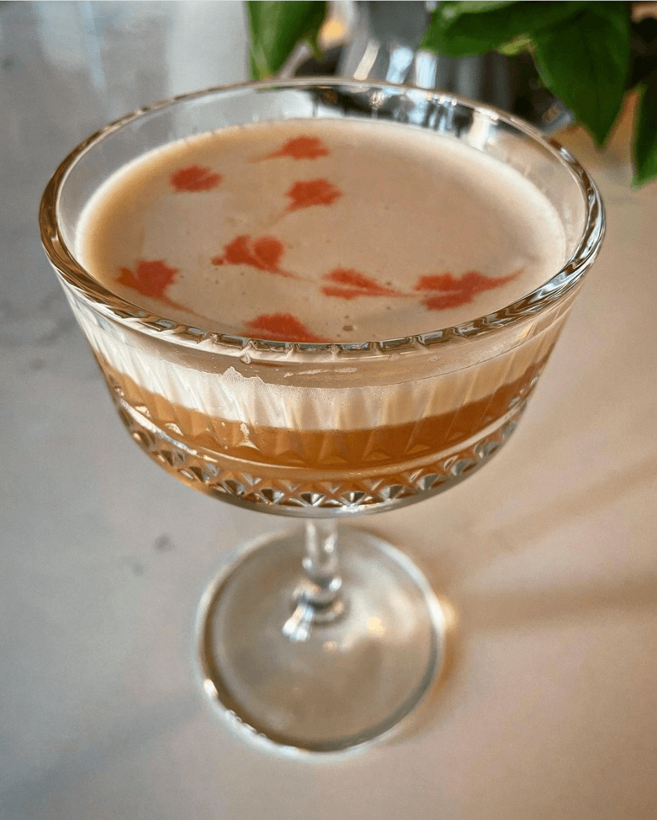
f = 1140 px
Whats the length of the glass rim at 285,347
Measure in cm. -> Looks like 10.4 cm.
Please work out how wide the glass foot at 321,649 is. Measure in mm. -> About 65 mm.
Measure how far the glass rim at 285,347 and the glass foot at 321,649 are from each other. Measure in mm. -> Somewhere around 137 mm.
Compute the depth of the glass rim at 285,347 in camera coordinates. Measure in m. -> The camera is 0.198 m from the glass rim at 285,347.
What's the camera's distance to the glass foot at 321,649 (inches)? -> Its depth is about 12.3 in.
